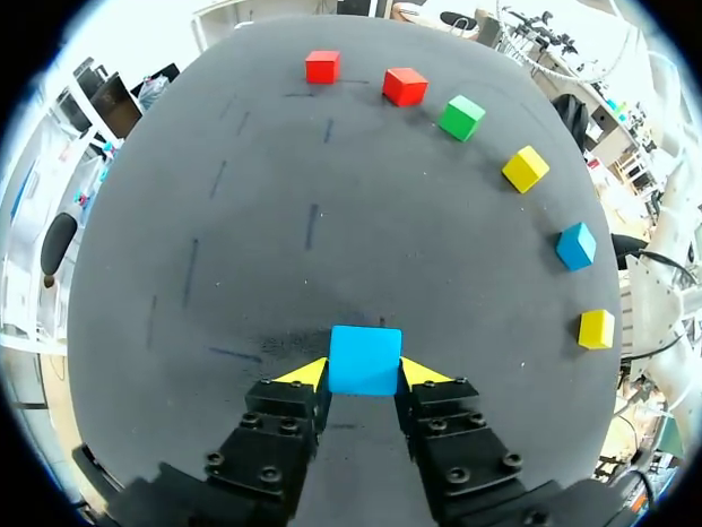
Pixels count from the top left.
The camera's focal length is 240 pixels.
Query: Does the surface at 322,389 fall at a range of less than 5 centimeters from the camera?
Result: No.
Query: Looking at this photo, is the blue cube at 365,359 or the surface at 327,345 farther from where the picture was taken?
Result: The surface at 327,345.
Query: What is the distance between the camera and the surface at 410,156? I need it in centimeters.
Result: 17.4 centimeters.
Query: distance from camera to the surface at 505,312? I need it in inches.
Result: 5.6 inches.
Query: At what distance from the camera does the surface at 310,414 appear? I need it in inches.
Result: 2.7 inches.
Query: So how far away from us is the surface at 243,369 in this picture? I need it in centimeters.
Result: 12.4 centimeters.
